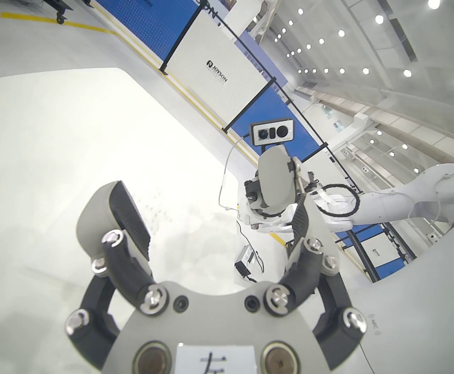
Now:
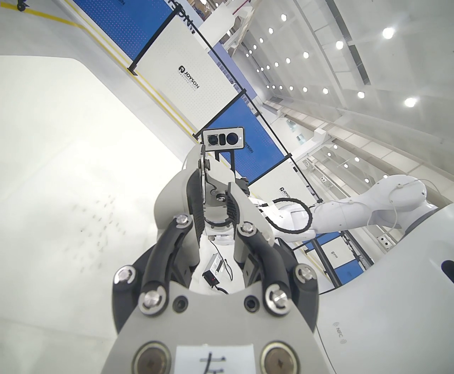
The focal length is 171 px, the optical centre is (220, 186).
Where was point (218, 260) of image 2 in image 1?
[249, 252]
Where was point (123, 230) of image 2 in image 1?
[170, 218]
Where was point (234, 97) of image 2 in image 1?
[263, 87]
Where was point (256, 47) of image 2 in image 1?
[286, 30]
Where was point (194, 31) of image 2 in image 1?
[220, 23]
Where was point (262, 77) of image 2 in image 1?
[293, 62]
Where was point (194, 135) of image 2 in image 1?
[223, 129]
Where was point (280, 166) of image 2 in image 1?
[314, 157]
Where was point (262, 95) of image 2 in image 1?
[293, 81]
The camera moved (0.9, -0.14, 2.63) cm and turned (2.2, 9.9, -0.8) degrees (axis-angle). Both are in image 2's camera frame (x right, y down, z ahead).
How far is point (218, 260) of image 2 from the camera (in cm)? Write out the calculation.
Match in image 1: (249, 252)
Lens distortion: small
Without the rotation = (249, 252) rotated by (-2.2, -9.9, 0.8) degrees = (218, 259)
Parallax in y = 259 - 260 = -1 px, too small to triangulate
Depth ≈ 153.2 cm
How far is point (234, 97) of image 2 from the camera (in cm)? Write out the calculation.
Match in image 1: (263, 87)
Lens distortion: small
Without the rotation = (263, 87) rotated by (-2.2, -9.9, 0.8) degrees = (233, 99)
Parallax in y = 99 - 97 = 2 px, too small to triangulate
Depth ≈ 270.1 cm
